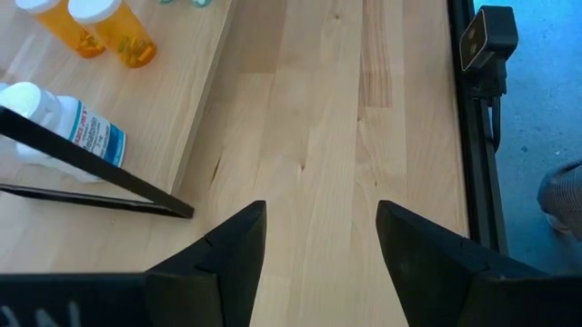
To grab the white bottle near (59, 113), do I steer left or right?

left

From the gripper's perspective, how far above or below its aim is the white bottle near (59, 113) (inches)?

up 0.8

Quick one: lateral offset from the jaws to the white cap near (89, 14) (inches)?

left 7.3

Along the approach vector, what's the offset from the TCP to the white cap near (89, 14) (inches)?

7.1

What's the along-axis gap between the gripper tips and the white bottle near (59, 113) (inches)?

4.2

